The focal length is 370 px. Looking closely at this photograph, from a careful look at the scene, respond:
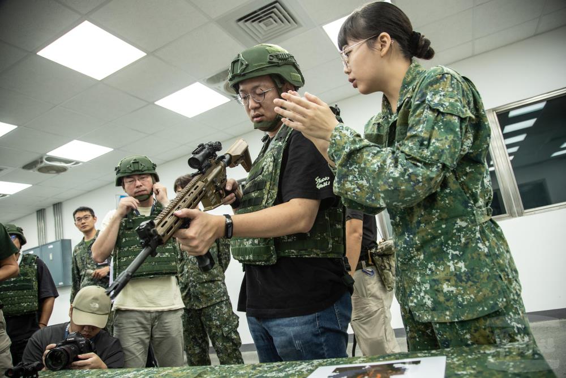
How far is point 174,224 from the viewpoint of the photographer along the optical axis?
1.10m

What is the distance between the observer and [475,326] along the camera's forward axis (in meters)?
0.79

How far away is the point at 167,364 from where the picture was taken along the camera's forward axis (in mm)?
2484

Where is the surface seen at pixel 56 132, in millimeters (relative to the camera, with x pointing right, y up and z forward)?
(-3270, 808, 5336)

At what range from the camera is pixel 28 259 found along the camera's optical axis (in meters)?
3.59

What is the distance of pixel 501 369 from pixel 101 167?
7.35 meters

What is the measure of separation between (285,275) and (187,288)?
2.20 metres

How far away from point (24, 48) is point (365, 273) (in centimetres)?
373

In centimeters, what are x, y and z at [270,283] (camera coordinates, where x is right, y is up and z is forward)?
(-4, -30, 119)

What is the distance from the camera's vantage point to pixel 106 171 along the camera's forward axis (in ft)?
23.5

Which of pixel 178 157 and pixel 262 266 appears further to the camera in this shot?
pixel 178 157

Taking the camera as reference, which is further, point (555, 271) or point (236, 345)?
point (555, 271)

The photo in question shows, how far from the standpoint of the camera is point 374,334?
259 cm

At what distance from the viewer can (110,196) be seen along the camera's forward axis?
7.84m

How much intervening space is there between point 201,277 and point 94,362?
4.62 feet

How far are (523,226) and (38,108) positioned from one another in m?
6.06

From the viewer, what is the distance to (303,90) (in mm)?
5344

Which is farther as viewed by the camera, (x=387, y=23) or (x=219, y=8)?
(x=219, y=8)

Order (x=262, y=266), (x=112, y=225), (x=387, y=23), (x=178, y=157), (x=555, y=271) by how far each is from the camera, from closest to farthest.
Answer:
(x=387, y=23) → (x=262, y=266) → (x=112, y=225) → (x=555, y=271) → (x=178, y=157)

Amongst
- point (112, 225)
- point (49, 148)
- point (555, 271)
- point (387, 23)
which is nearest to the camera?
point (387, 23)

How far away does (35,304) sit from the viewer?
338cm

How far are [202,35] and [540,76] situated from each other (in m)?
4.01

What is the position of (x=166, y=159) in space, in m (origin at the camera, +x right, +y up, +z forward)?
(-2.25, 0.57, 7.16)
